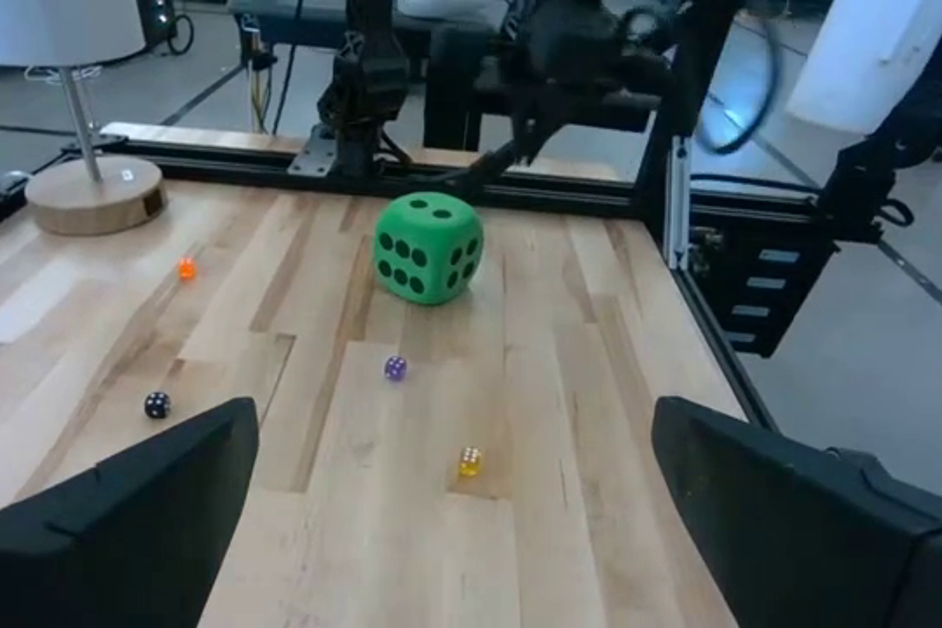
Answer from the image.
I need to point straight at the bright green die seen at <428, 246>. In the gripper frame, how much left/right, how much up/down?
0.6 cm to the right / 5.2 cm down
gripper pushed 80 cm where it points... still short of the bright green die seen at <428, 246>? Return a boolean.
false
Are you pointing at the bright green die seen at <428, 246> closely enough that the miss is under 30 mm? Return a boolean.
false
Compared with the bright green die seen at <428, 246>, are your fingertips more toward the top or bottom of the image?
bottom
